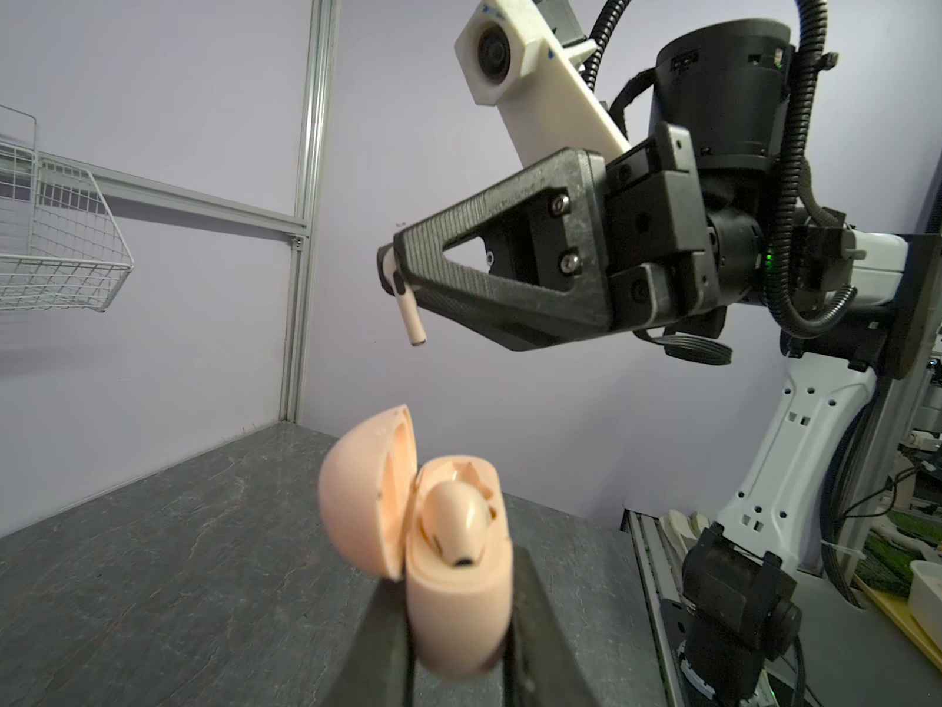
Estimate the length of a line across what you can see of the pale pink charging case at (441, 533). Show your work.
True span ≈ 2.7 cm
Endpoints: (383, 577), (500, 490)
Span in pixels = √((500 − 383)² + (577 − 490)²) = 146 px
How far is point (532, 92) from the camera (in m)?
0.177
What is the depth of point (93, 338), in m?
0.521
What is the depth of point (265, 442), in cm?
74.6
